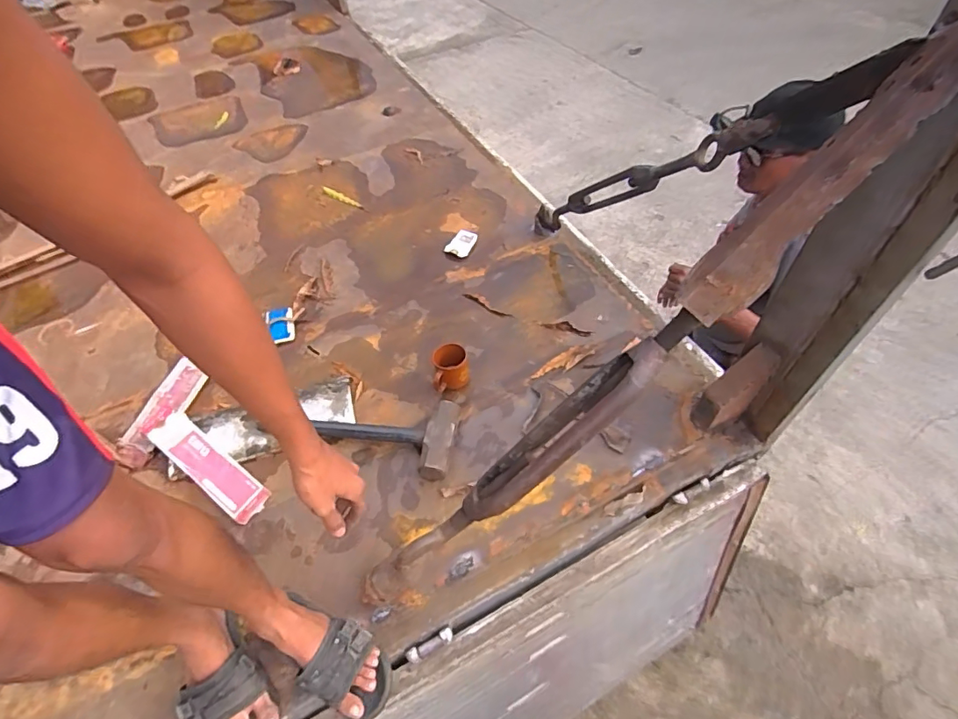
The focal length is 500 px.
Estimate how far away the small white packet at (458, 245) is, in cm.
147.6
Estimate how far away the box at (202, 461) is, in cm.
104.7
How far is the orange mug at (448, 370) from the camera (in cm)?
115.9
